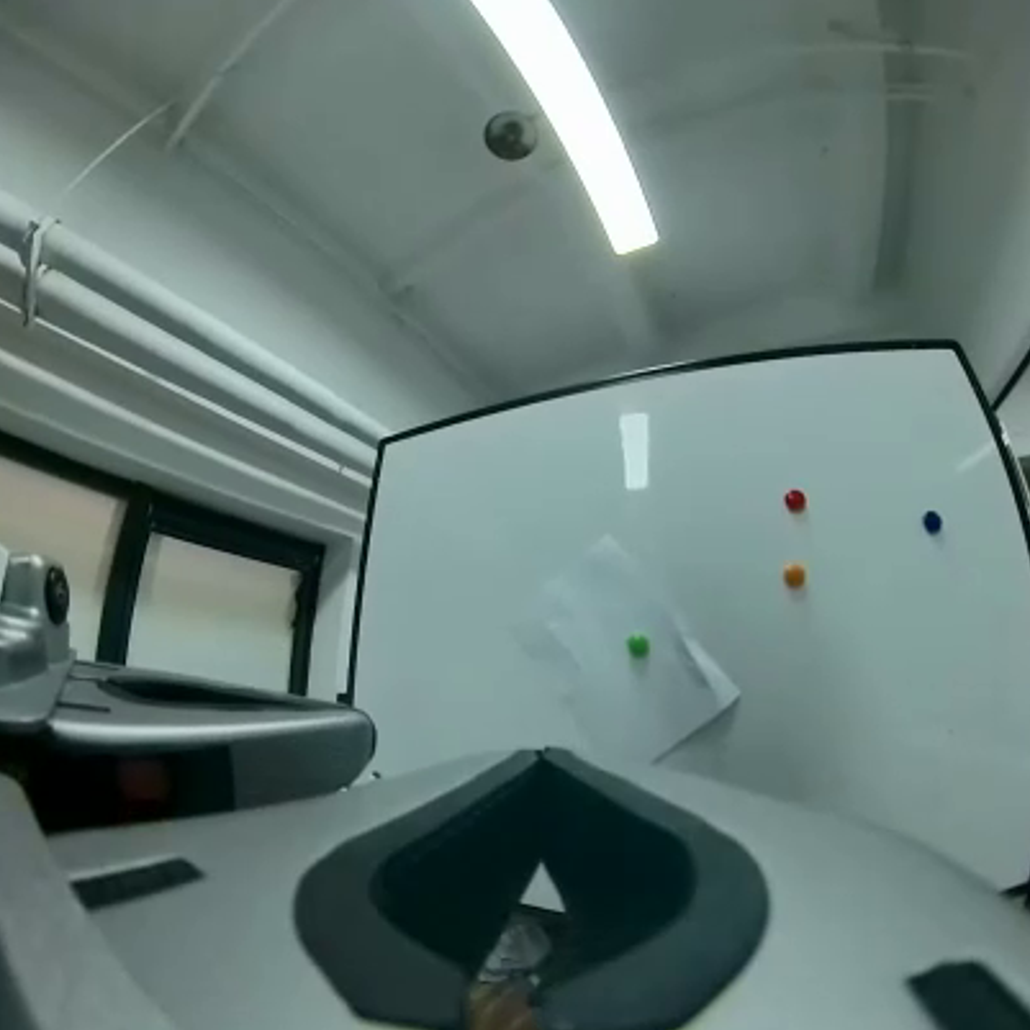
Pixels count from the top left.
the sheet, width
about 199 mm
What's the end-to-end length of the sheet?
about 299 mm
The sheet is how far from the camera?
about 556 mm
